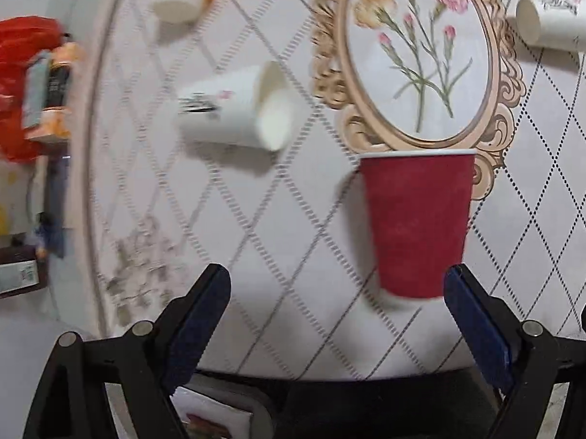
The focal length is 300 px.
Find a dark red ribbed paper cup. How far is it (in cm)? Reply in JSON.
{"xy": [418, 194], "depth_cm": 18.4}
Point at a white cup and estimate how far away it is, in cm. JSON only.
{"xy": [245, 106], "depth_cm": 20.5}
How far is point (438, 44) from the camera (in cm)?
26.0
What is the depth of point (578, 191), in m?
0.24
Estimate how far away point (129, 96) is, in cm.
29.3
